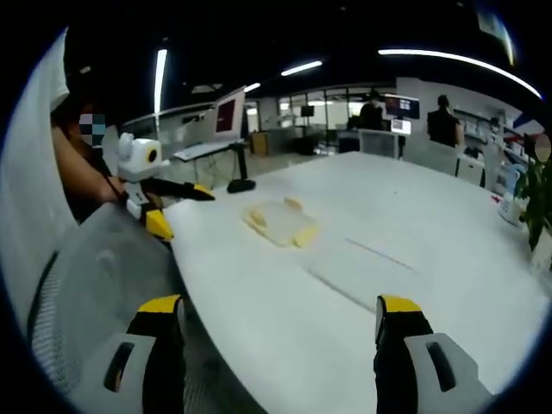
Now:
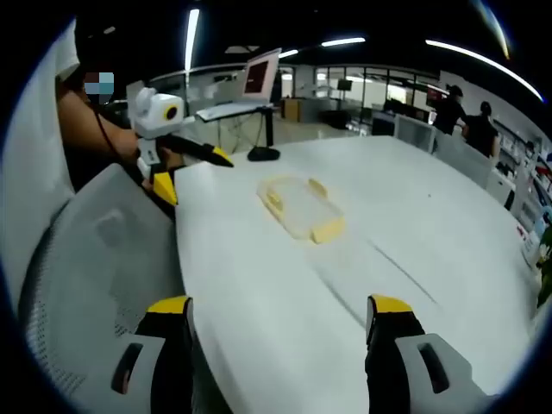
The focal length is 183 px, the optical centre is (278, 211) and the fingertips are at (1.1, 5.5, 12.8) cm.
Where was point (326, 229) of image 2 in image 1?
[305, 234]
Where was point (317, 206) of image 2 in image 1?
[295, 219]
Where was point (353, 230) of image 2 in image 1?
[329, 232]
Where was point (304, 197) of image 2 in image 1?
[283, 214]
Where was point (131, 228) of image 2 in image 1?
[129, 260]
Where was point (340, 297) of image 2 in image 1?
[330, 283]
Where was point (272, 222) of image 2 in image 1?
[257, 238]
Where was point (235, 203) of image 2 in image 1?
[223, 229]
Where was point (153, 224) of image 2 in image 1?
[153, 253]
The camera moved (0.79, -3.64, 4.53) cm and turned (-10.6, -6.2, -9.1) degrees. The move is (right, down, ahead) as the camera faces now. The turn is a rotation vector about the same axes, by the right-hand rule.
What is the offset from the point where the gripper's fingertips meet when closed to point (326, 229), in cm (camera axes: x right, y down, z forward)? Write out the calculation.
Match in image 1: (305, 234)
Lens distortion: small
Corrected for the turn = (305, 234) rotated by (10.6, 6.2, 9.1) degrees = (324, 206)
Parallax in y = 206 − 229 = -23 px
Pixels from centre = 206 − 211 = -5 px
Depth = (focal length × move down − pixels from centre × move ahead) / parallax = (183 × (-3.64) − (-5) × 4.53) / (-23) = (-666.12 − (-22.65)) / (-23) = -643.47 / (-23) = 28.0 cm
Right of the camera ≈ 7.6 cm
Down from the camera ≈ 2.7 cm
From the fingertips = (right, down, depth) − fingertips = (7.6, 2.7, 28.0) − (1.1, 5.5, 12.8) = (6.5, -2.8, 15.2) cm
Would closing now pinch that exact spot? no
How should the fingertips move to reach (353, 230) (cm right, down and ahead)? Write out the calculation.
Match in image 1: (329, 232)
Lens distortion: small
Corrected for the turn = (329, 232) rotated by (10.6, 6.2, 9.1) degrees = (349, 208)
Parallax in y = 208 − 230 = -22 px
Pixels from centre = 208 − 211 = -3 px
Depth = (focal length × move down − pixels from centre × move ahead) / parallax = (183 × (-3.64) − (-3) × 4.53) / (-22) = (-666.12 − (-13.59)) / (-22) = -652.53 / (-22) = 29.7 cm
Right of the camera ≈ 12.9 cm
Down from the camera ≈ 3.2 cm
From the fingertips = (right, down, depth) − fingertips = (12.9, 3.2, 29.7) − (1.1, 5.5, 12.8) = (11.8, -2.3, 16.9) cm
Would closing now pinch that exact spot? no
